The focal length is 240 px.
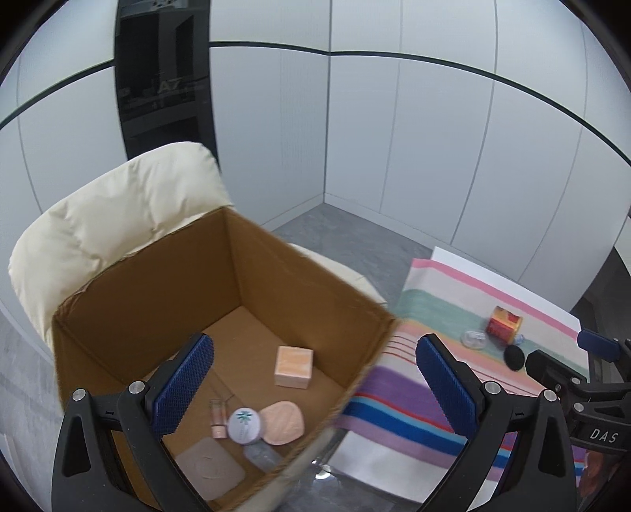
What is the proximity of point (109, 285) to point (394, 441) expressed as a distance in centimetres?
41.7

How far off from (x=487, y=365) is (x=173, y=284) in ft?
1.735

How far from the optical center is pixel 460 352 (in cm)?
34.3

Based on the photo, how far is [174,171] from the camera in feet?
1.309

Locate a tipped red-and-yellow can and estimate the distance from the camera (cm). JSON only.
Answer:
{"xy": [505, 325], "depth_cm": 31.9}

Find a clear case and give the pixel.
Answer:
[474,339]

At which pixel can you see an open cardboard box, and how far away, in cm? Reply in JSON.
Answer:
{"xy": [312, 292], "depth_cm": 27.6}

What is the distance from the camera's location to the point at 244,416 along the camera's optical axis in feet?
0.919

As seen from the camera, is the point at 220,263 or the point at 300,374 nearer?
the point at 300,374

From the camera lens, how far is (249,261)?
1.137 feet

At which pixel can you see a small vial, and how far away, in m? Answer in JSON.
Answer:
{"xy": [218, 418], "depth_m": 0.284}

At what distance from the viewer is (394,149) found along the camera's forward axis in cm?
112.2

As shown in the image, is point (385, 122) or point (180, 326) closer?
point (180, 326)

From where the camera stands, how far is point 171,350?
35.3 centimetres

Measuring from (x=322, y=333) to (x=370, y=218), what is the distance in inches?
50.46

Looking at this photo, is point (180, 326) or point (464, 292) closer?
point (180, 326)

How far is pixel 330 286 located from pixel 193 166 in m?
0.385

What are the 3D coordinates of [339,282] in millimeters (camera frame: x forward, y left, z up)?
(234, -25, -15)

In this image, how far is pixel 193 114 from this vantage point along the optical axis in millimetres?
699

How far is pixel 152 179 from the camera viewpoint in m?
0.380

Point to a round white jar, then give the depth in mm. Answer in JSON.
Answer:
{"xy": [245, 424], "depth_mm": 271}

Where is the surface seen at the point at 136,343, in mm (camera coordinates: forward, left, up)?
(282, 269, -116)

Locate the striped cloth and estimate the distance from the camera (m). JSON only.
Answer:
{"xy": [434, 327], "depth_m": 0.385}
